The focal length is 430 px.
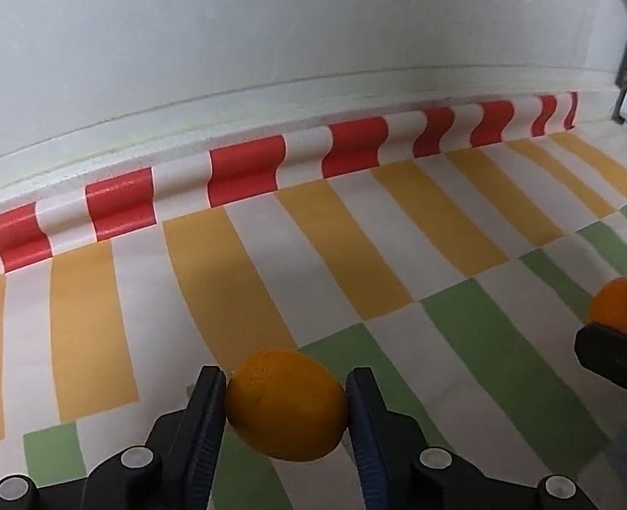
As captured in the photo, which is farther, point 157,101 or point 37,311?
point 157,101

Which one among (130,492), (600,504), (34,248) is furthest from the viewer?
(34,248)

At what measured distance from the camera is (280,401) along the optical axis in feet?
0.34

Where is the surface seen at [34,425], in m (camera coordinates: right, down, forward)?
(-0.118, 0.072, 0.141)

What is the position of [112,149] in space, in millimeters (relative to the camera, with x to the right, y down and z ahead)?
(-111, -60, 212)

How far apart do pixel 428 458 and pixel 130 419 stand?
126mm

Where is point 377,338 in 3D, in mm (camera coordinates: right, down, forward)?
(29, 37, 187)

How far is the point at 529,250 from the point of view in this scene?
23.6cm

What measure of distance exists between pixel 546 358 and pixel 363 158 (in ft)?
0.55

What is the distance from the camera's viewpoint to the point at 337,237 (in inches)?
9.21

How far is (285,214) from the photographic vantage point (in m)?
0.24

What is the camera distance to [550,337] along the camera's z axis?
0.625 ft

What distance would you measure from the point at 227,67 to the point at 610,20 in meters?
0.43

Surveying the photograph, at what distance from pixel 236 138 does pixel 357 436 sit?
181mm

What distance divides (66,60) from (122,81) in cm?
3.4

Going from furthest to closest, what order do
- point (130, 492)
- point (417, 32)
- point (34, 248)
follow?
point (417, 32), point (34, 248), point (130, 492)

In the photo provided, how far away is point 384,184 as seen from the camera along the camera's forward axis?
27.2 cm

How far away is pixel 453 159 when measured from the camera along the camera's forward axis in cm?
30.3

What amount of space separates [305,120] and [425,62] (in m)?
0.11

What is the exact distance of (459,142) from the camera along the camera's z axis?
1.009 ft

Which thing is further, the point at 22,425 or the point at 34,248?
the point at 34,248

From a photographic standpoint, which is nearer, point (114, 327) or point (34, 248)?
point (114, 327)

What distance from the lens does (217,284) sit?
0.20 metres
